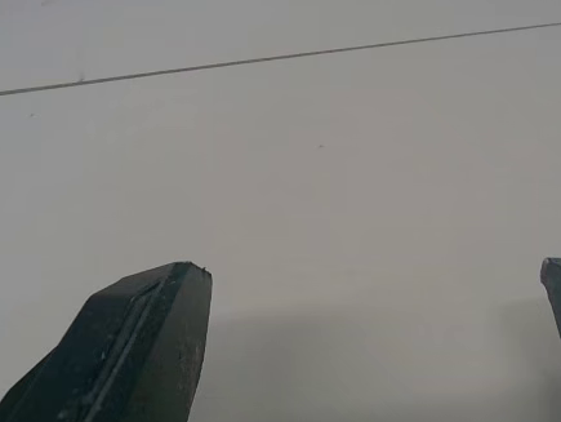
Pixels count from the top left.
How far is the surface at (164,310) from me, looking through this camera?
Answer:
0.073m
Identify whichever of the surface at (381,336) and the surface at (21,116) lies farther from the camera.
Answer:
The surface at (21,116)
is the camera less than 0.3m away from the surface at (436,359)
Write 1 for yes and 0 for no.
Answer:
1
depth from camera for the surface at (317,395)
Answer:
0.105m
Let me check the distance from the surface at (250,66) to the surface at (403,50).
Answer:
0.064m
From the camera, how far is the surface at (403,50)?
Answer:
0.211m
